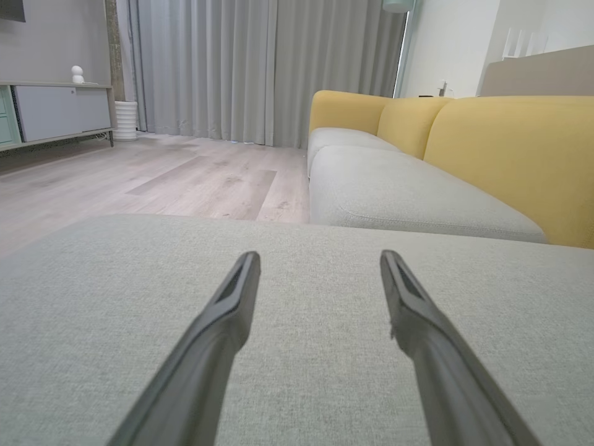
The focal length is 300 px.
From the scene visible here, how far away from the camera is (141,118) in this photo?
3.670 m

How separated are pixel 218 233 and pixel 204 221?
0.061m

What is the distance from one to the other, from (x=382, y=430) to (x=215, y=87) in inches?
152.47

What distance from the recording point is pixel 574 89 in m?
1.038

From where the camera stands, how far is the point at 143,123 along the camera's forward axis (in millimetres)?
3692

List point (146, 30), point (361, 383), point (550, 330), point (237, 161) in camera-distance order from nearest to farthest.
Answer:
point (361, 383) < point (550, 330) < point (237, 161) < point (146, 30)

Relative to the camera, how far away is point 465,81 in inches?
72.86

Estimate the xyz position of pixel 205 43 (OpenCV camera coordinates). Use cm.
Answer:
(-99.1, -194.3, 338.4)

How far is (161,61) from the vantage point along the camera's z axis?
3.467m

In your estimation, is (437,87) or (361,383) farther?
(437,87)

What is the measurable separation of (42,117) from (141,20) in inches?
80.44

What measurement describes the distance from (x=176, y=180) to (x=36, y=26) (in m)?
1.596

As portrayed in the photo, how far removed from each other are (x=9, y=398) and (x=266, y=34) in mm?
3795

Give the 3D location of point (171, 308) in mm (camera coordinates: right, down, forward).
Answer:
(-109, 75, 266)

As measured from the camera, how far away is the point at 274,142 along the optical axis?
372.1 centimetres

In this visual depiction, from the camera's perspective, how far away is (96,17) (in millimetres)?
2837

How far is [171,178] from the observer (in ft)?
6.526

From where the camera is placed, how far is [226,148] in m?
3.170

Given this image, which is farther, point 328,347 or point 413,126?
point 413,126

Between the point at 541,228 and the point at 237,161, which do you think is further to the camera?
the point at 237,161

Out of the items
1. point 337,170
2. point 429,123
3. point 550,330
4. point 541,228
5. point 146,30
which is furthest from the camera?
point 146,30

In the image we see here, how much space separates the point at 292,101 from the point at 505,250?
11.331 feet

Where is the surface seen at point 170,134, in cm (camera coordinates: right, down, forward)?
(-149.6, -105.4, 372.2)
